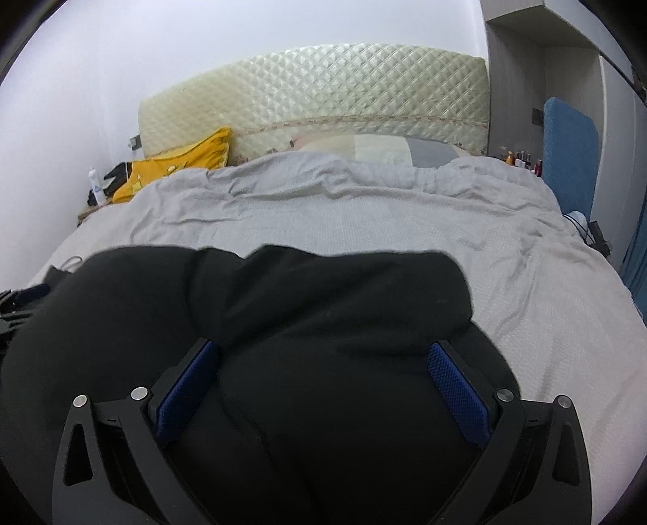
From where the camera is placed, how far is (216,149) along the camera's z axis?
2.885 feet

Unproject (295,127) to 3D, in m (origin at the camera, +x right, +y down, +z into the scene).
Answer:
(-0.110, -0.598, 0.927)

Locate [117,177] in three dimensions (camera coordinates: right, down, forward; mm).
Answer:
(-1249, -561, 1058)

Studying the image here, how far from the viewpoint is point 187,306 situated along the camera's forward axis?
132mm

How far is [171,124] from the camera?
92.5 centimetres

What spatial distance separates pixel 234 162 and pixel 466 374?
118.8cm

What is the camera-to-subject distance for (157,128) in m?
0.94

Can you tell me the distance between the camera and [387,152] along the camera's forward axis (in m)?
0.67

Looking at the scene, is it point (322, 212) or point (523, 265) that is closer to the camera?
point (523, 265)

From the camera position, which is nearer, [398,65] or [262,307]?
[262,307]

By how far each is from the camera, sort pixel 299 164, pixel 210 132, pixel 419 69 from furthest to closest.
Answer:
pixel 210 132
pixel 419 69
pixel 299 164

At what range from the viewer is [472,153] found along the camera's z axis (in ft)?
2.90

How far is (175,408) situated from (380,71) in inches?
44.08

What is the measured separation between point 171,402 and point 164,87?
153.0cm

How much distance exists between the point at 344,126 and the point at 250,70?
1.630ft

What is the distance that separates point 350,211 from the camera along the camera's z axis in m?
0.46

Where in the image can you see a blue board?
[570, 154]

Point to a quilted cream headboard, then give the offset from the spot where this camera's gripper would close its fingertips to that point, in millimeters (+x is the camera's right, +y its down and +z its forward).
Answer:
(316, 105), offset (-25, -713, 742)

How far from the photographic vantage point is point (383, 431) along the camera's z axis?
0.08 metres
